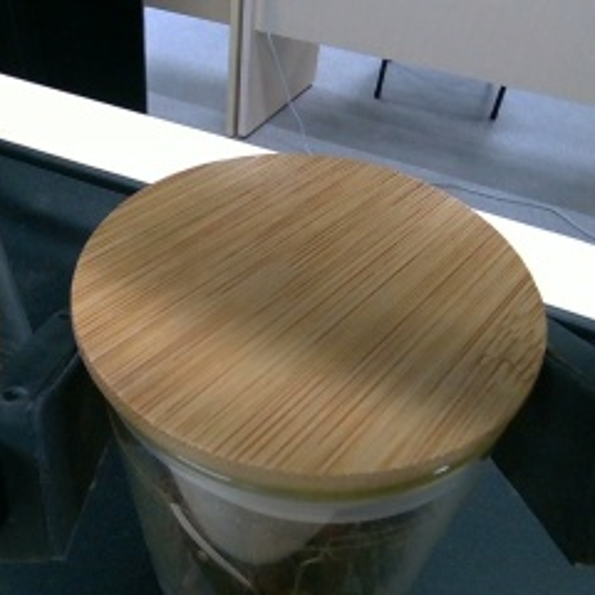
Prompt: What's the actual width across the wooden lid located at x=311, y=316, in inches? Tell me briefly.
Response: Something like 2.3 inches.

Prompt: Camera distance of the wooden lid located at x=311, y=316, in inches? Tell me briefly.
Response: About 2.5 inches.

